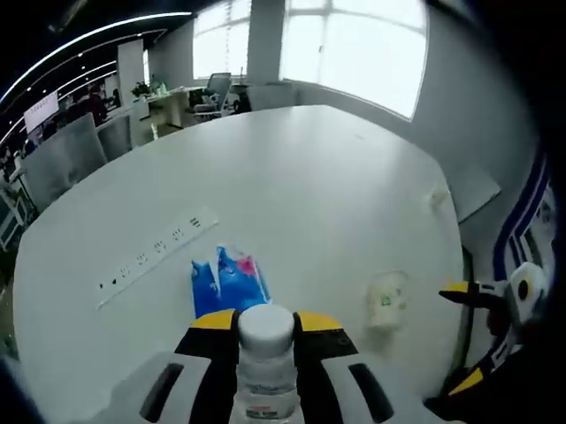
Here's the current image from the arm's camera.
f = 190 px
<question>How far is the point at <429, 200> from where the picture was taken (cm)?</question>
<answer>Roughly 45.2 cm.</answer>
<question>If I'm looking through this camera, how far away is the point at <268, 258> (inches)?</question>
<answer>Roughly 11.8 in.</answer>
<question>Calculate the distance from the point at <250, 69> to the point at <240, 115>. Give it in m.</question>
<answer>Roughly 1.979 m.</answer>
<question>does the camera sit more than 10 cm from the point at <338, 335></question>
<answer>No.</answer>
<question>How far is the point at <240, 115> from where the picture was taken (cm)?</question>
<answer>Roughly 79.8 cm.</answer>
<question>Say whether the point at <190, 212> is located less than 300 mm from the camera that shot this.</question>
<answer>No.</answer>
